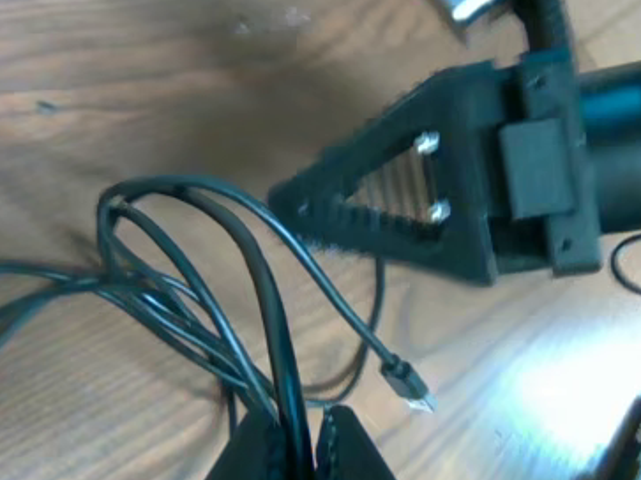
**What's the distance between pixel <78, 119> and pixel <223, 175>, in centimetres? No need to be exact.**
9 centimetres.

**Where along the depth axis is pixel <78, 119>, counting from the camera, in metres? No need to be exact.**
0.32 metres.

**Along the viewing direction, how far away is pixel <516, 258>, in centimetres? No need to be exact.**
17 centimetres.

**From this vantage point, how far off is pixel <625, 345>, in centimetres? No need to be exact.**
53 centimetres.

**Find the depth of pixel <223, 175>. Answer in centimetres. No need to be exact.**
36 centimetres.

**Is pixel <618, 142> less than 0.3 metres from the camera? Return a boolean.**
True

